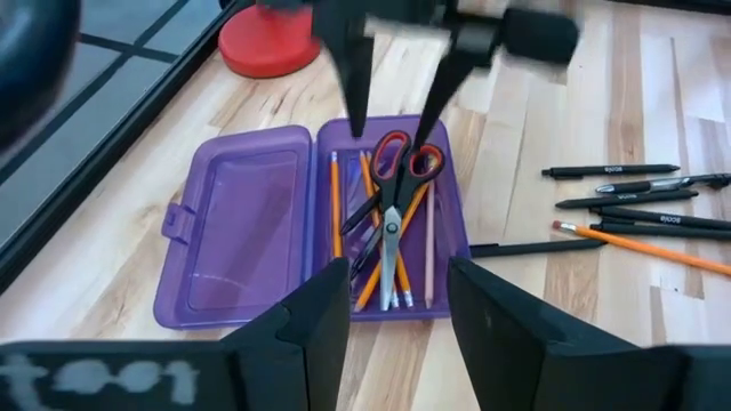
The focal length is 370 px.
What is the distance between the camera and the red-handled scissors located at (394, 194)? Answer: about 14.5 inches
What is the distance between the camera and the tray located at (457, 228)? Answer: about 13.9 inches
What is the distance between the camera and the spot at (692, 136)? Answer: about 16.6 inches
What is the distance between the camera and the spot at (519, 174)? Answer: about 15.9 inches
